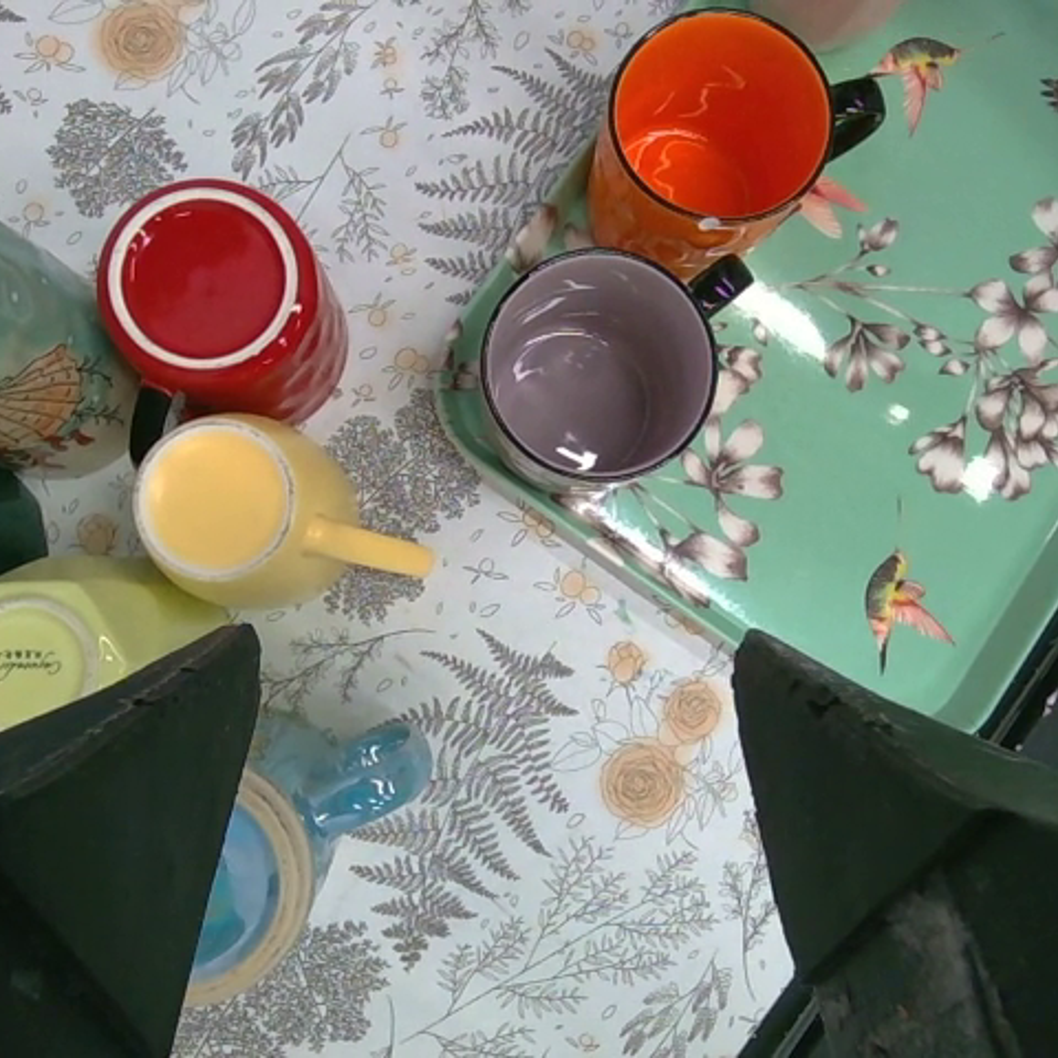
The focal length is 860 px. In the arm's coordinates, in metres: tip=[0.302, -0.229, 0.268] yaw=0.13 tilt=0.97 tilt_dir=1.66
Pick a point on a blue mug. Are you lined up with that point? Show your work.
Blue mug: pixel (314, 787)
Going straight down, the gripper lands at: (458, 633)
Offset right in the image ≈ -0.053 m
Offset up in the image ≈ -0.055 m
Image right, in the arm's axes = (cos(yaw), sin(yaw)) = (cos(0.13), sin(0.13)) = (0.992, 0.130)
Image up, in the arm's axes = (-sin(yaw), cos(yaw)) = (-0.130, 0.992)
Move = offset right * image right + offset up * image up = -0.053 * (0.992, 0.130) + (-0.055) * (-0.130, 0.992) = (-0.045, -0.061) m
New position = tip + move = (0.302, -0.229) + (-0.045, -0.061) = (0.257, -0.290) m
Length of the move = sqrt((-0.045)^2 + (-0.061)^2) = 0.076 m
Lined up (within 0.02 m)? 0.076 >= 0.02, so no
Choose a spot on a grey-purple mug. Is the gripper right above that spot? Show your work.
Grey-purple mug: pixel (598, 358)
Going straight down, the gripper lands at: (458, 633)
Offset right in the image ≈ 0.062 m
Offset up in the image ≈ 0.128 m
Image right, in the arm's axes = (cos(yaw), sin(yaw)) = (cos(0.13), sin(0.13)) = (0.992, 0.130)
Image up, in the arm's axes = (-sin(yaw), cos(yaw)) = (-0.130, 0.992)
Move = offset right * image right + offset up * image up = 0.062 * (0.992, 0.130) + 0.128 * (-0.130, 0.992) = (0.045, 0.135) m
New position = tip + move = (0.302, -0.229) + (0.045, 0.135) = (0.347, -0.094) m
Length of the move = sqrt(0.045^2 + 0.135^2) = 0.142 m
Lined up (within 0.02 m)? 0.142 >= 0.02, so no
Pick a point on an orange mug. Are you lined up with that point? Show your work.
Orange mug: pixel (726, 122)
Going straight down, the gripper lands at: (458, 633)
Offset right in the image ≈ 0.114 m
Offset up in the image ≈ 0.229 m
Image right, in the arm's axes = (cos(yaw), sin(yaw)) = (cos(0.13), sin(0.13)) = (0.992, 0.130)
Image up, in the arm's axes = (-sin(yaw), cos(yaw)) = (-0.130, 0.992)
Move = offset right * image right + offset up * image up = 0.114 * (0.992, 0.130) + 0.229 * (-0.130, 0.992) = (0.083, 0.242) m
New position = tip + move = (0.302, -0.229) + (0.083, 0.242) = (0.385, 0.013) m
Length of the move = sqrt(0.083^2 + 0.242^2) = 0.256 m
Lined up (within 0.02 m)? 0.256 >= 0.02, so no
